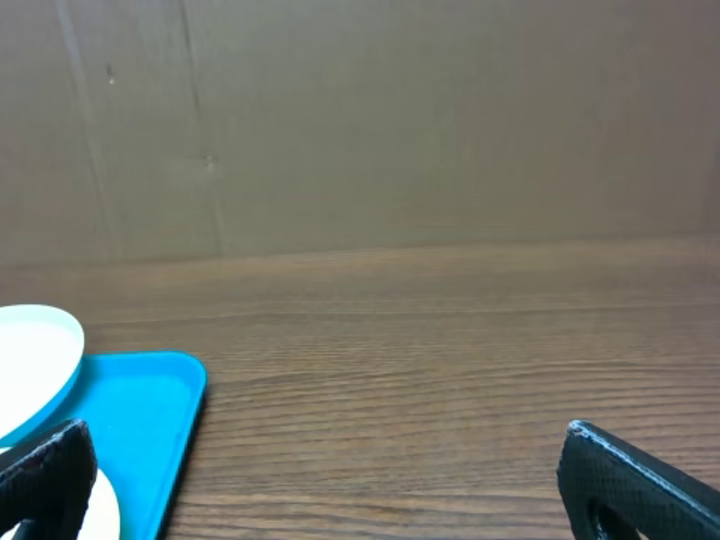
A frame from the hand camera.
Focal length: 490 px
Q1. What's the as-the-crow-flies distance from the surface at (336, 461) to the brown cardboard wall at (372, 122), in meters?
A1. 0.387

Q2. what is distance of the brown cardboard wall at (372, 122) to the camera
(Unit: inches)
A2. 22.3

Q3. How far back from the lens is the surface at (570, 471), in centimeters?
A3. 9.5

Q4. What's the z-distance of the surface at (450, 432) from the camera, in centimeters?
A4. 34.3

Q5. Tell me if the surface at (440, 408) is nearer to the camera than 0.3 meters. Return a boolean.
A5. False

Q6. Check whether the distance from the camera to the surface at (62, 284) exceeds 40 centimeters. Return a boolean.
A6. True

